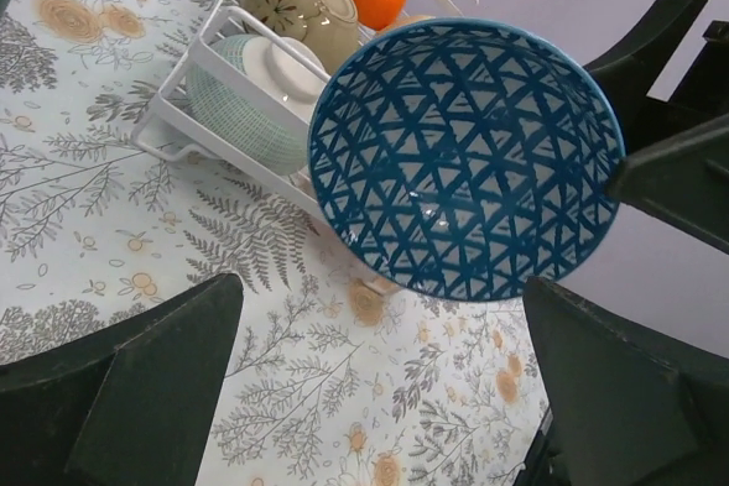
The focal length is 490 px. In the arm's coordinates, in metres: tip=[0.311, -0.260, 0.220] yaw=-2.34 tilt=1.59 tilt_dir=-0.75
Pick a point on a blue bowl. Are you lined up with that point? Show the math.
Blue bowl: at (465, 146)
Where the gripper would land, going straight down: (120, 432)
Error right in the image ≈ 0.035 m
Error up in the image ≈ 0.084 m
Image right, in the arm's axes = (cos(yaw), sin(yaw)) = (cos(-2.34), sin(-2.34)) = (-0.696, -0.718)
Image up, in the arm's axes = (-sin(yaw), cos(yaw)) = (0.718, -0.696)
Move = error right × image right + error up × image up = 0.035 × (-0.696, -0.718) + 0.084 × (0.718, -0.696) = (0.036, -0.084) m
New position = tip + move = (0.311, -0.260) + (0.036, -0.084) = (0.347, -0.344) m
Distance to move = √(0.036² + (-0.084)²) = 0.091 m
Lined up (within 0.02 m)? 0.091 ≥ 0.02, so no
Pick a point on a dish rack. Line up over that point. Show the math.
Dish rack: at (207, 142)
Where the gripper would land, going straight down: (120, 432)
Error right in the image ≈ -0.026 m (measured parallel to the ground, though from here the point appears right of the landing spot)
Error up in the image ≈ 0.169 m
Image right, in the arm's axes = (cos(yaw), sin(yaw)) = (cos(-2.34), sin(-2.34)) = (-0.696, -0.718)
Image up, in the arm's axes = (-sin(yaw), cos(yaw)) = (0.718, -0.696)
Move = error right × image right + error up × image up = -0.026 × (-0.696, -0.718) + 0.169 × (0.718, -0.696) = (0.139, -0.099) m
New position = tip + move = (0.311, -0.260) + (0.139, -0.099) = (0.450, -0.359) m
Distance to move = √(0.139² + (-0.099)²) = 0.171 m
Lined up already (within 0.02 m)? 0.171 ≥ 0.02, so no
